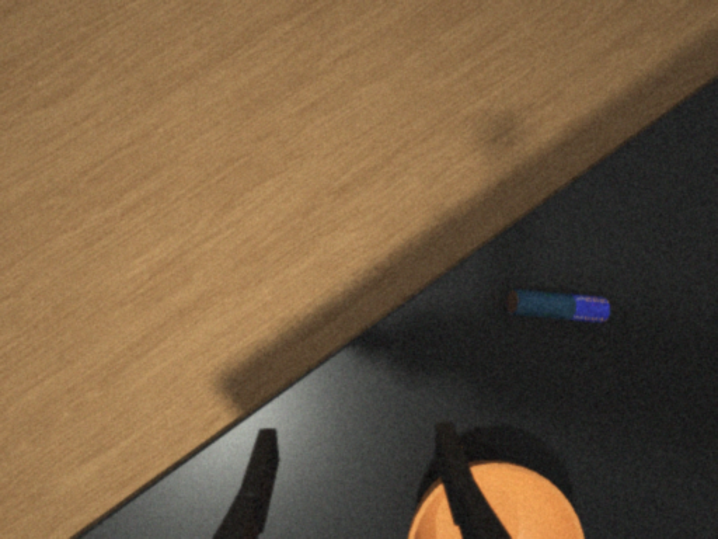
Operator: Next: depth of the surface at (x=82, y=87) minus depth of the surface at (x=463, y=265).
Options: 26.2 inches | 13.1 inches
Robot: 26.2 inches
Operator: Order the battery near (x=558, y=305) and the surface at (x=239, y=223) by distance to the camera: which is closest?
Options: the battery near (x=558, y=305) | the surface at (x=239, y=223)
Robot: the battery near (x=558, y=305)
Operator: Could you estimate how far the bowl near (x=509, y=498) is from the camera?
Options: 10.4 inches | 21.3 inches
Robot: 10.4 inches
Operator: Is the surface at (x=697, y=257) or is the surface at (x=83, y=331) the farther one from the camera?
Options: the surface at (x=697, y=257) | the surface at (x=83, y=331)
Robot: the surface at (x=83, y=331)
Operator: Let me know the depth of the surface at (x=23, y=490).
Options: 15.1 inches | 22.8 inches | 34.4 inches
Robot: 34.4 inches
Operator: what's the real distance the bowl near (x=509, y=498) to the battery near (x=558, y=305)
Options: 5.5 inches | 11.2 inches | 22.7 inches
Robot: 5.5 inches
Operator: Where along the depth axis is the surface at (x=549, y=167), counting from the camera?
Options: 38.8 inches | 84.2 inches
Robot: 38.8 inches
